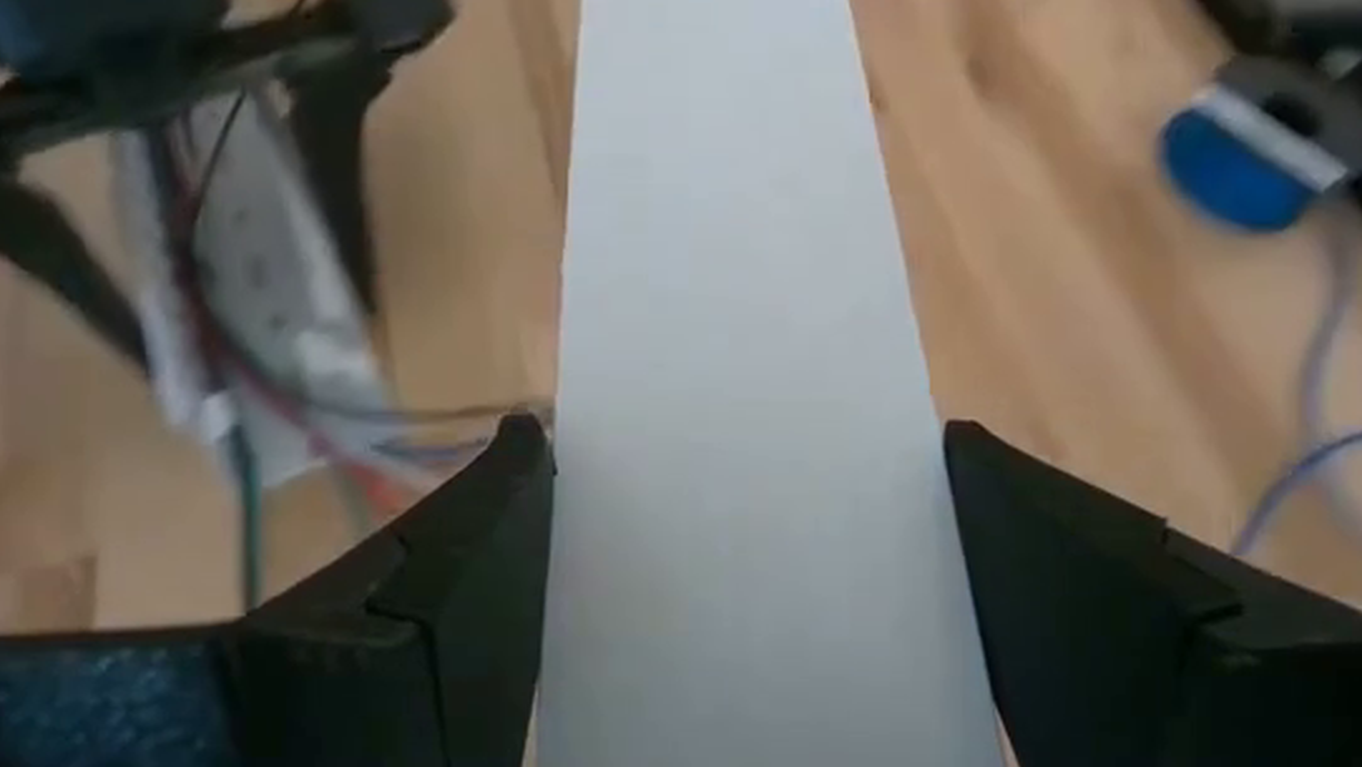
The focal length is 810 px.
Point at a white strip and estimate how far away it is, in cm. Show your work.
Location: (1222, 106)
Endpoints: (1202, 91), (1337, 182)
Size in the image = √((1337 − 1202)² + (182 − 91)²) = 163 px
True size ≈ 6.1 cm
Distance from the camera = focal length × true size ÷ size in the image = 810 × 6.1 ÷ 163 = 30.3 cm
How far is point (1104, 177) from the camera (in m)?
0.348
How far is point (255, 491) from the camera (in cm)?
25.2
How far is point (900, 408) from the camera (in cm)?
10.6
